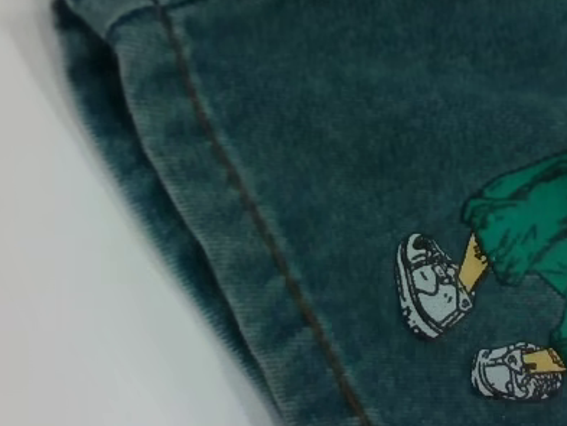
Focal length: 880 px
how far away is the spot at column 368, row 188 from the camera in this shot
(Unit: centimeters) 21.6 centimeters
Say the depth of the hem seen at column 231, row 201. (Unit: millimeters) 203 millimeters
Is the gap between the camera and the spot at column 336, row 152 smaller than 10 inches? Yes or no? yes
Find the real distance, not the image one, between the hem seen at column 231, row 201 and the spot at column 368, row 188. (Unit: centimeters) 3.6 centimeters
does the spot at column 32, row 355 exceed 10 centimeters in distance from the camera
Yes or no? yes
